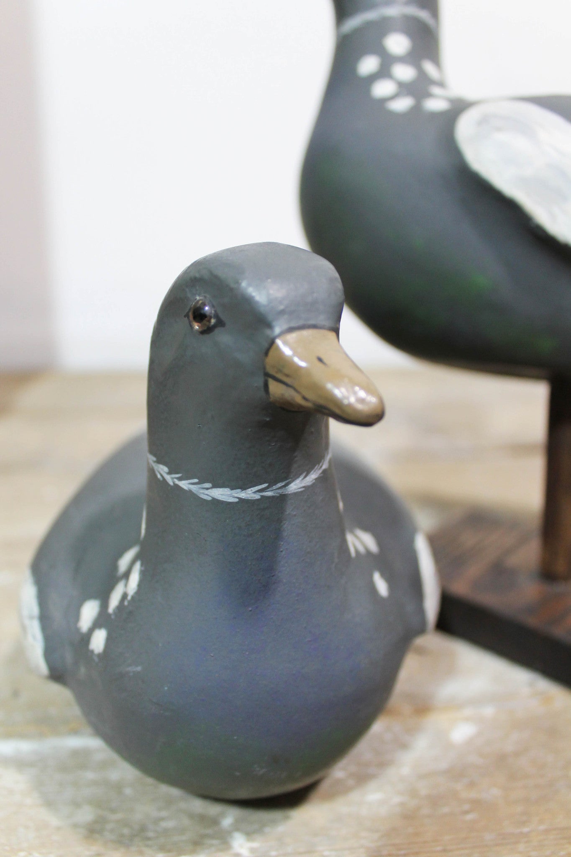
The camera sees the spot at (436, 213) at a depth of 47.8 centimetres.
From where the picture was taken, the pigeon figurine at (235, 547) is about 40.5 centimetres away.
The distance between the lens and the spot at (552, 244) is 46.0 centimetres.
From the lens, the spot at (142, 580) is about 42.7 centimetres away.
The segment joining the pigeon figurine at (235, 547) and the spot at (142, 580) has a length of 4.0 centimetres.
